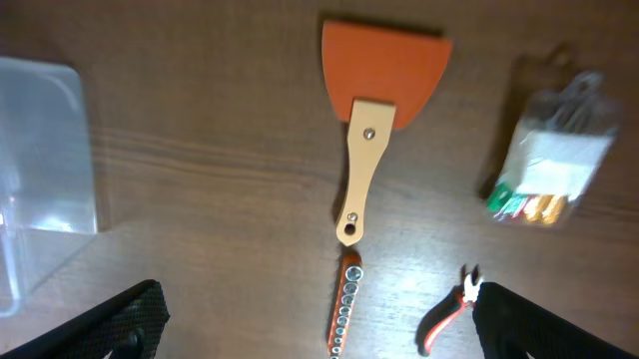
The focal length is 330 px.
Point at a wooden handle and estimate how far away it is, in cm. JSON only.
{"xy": [373, 114], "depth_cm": 26.0}
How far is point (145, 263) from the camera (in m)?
0.33
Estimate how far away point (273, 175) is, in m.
0.30
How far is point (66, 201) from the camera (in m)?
0.31
